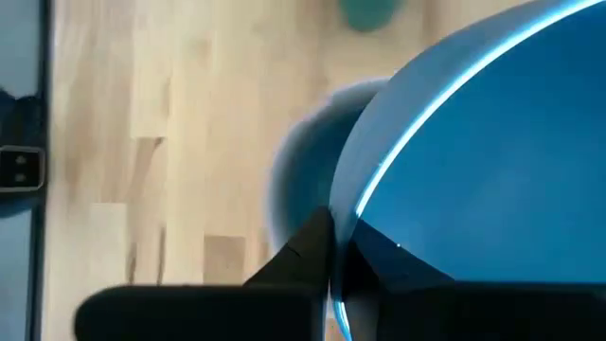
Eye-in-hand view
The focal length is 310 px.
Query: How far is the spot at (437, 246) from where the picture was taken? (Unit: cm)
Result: 13.9 centimetres
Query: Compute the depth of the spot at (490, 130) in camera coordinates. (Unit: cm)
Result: 12.5 centimetres
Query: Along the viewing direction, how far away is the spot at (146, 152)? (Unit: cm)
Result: 32.3 centimetres
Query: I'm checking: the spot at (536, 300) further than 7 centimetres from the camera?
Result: no
